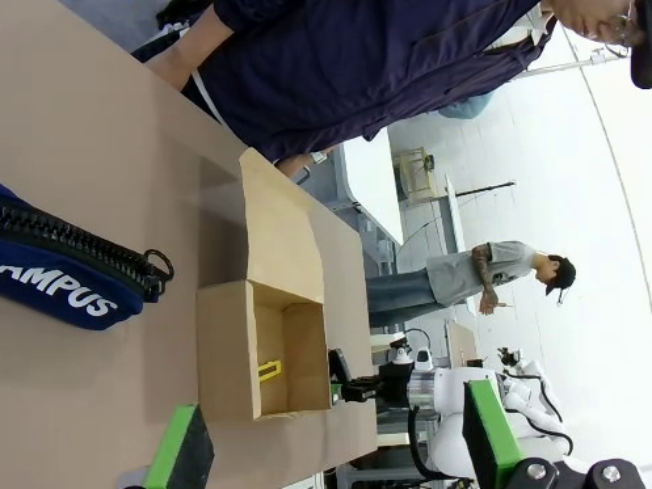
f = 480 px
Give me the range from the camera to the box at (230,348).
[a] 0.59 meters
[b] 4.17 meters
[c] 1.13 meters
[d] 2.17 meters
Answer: [a] 0.59 meters
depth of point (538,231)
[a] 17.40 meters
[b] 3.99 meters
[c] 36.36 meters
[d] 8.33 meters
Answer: [b] 3.99 meters
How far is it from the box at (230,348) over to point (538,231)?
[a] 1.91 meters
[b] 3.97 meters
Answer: [b] 3.97 meters
